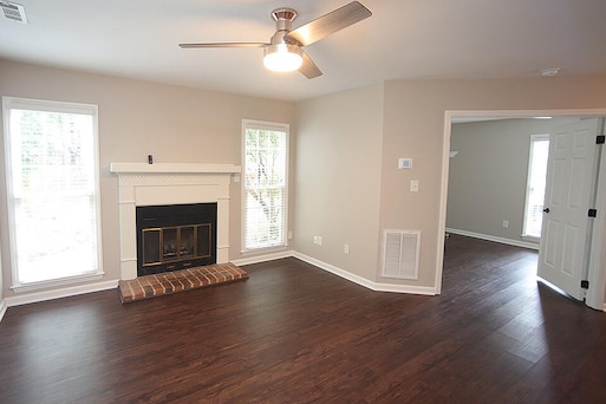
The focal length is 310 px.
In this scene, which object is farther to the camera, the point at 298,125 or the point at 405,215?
the point at 298,125

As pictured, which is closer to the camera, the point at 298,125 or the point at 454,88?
the point at 454,88

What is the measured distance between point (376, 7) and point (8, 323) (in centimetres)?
401

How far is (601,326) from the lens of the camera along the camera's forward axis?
3.29 m

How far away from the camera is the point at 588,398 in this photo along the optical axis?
7.47 ft

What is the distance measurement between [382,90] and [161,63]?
246 centimetres

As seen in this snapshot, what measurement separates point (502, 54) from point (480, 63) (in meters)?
0.23

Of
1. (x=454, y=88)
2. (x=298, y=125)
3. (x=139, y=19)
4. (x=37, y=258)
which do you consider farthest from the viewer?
(x=298, y=125)

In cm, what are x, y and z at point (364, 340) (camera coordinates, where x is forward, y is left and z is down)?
(278, -51, 120)

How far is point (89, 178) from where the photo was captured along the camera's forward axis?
3.22 meters

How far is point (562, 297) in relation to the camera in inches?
156

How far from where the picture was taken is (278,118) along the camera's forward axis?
15.4ft

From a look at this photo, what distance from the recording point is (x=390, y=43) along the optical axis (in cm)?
248

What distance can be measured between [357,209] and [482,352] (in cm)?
193

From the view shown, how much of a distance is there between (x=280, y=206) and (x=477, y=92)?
2958 millimetres

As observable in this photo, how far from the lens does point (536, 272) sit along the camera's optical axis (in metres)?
4.72

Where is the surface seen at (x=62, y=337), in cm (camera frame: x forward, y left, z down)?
(247, 208, 116)

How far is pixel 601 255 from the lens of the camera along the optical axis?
3588 millimetres

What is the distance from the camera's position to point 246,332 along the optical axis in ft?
9.06

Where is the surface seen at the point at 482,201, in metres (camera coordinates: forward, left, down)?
(6.88, -3.72, -0.04)

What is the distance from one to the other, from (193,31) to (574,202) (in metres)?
4.49

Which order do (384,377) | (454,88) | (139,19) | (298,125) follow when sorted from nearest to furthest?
(139,19) < (384,377) < (454,88) < (298,125)

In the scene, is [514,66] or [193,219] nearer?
[514,66]
